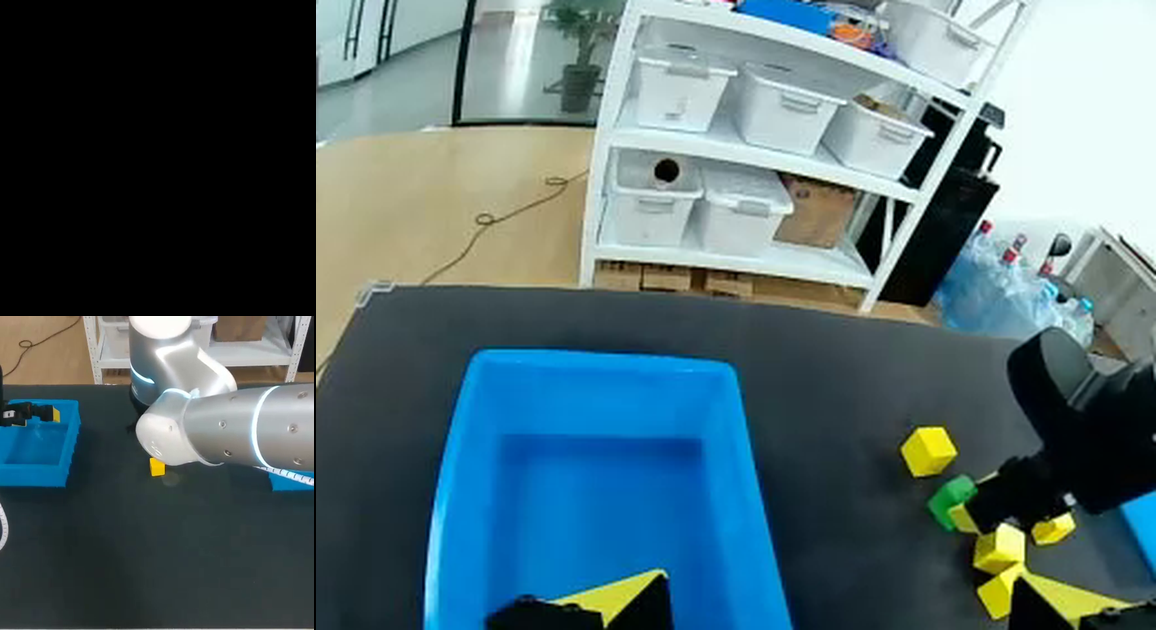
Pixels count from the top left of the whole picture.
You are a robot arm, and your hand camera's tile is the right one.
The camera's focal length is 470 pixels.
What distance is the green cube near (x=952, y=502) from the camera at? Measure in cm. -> About 31.3 centimetres.
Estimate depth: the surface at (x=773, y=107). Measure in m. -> About 1.368 metres.
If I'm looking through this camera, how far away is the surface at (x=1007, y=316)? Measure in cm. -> About 168.6 centimetres.
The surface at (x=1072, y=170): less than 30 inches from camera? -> No.
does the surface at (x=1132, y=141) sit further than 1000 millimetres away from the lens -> Yes.
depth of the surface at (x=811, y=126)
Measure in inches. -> About 55.9 inches.
